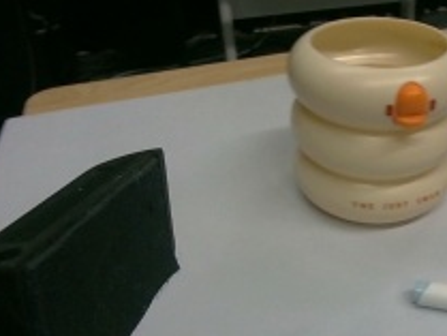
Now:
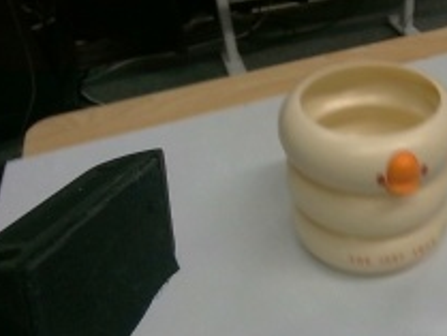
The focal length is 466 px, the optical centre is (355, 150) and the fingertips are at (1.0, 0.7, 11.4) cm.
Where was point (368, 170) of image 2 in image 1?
[378, 100]
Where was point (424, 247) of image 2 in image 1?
[428, 196]
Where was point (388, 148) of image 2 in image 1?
[397, 79]
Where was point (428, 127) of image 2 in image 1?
[437, 64]
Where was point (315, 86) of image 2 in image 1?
[326, 33]
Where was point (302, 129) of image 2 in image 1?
[313, 64]
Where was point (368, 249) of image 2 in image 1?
[373, 194]
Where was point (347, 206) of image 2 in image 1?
[354, 145]
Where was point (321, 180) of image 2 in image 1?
[330, 118]
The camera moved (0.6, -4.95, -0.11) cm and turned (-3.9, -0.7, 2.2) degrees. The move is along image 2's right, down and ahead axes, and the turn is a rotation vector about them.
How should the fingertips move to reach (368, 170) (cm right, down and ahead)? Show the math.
Same point in image 1: (378, 100)
Lens distortion: small
With the camera's turn undone = (378, 100) rotated by (3.9, 0.7, -2.2) degrees = (381, 67)
Shift in y = 67 - 170 = -103 px
Pixels from centre = 67 - 150 = -83 px
Depth = (focal length · move down - pixels from centre · move ahead) / shift = (466 · (-4.95) - (-83) · (-0.11)) / (-103) = (-2306.7 - 9.13) / (-103) = -2315.83 / (-103) = 22.5 cm
Right of the camera = (x - centre x) · depth / focal length = (368 - 355) · 22.5 / 466 = 0.6 cm
Down from the camera = (y - centre y) · depth / focal length = (170 - 150) · 22.5 / 466 = 1.0 cm
From the fingertips = (right, down, depth) - fingertips = (0.6, 1.0, 22.5) - (1.0, 0.7, 11.4) = (-0.4, 0.3, 11.1) cm
Between the fingers? no
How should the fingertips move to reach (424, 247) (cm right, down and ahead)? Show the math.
Same point in image 1: (428, 196)
Lens distortion: small
With the camera's turn undone = (428, 196) rotated by (3.9, 0.7, -2.2) degrees = (435, 161)
Shift in y = 161 - 247 = -86 px
Pixels from centre = 161 - 150 = 11 px
Depth = (focal length · move down - pixels from centre · move ahead) / shift = (466 · (-4.95) - 11 · (-0.11)) / (-86) = (-2306.7 - (-1.21)) / (-86) = -2305.49 / (-86) = 26.8 cm
Right of the camera = (x - centre x) · depth / focal length = (424 - 355) · 26.8 / 466 = 4.0 cm
Down from the camera = (y - centre y) · depth / focal length = (247 - 150) · 26.8 / 466 = 5.6 cm
From the fingertips = (right, down, depth) - fingertips = (4.0, 5.6, 26.8) - (1.0, 0.7, 11.4) = (3.0, 4.9, 15.4) cm
Between the fingers? no
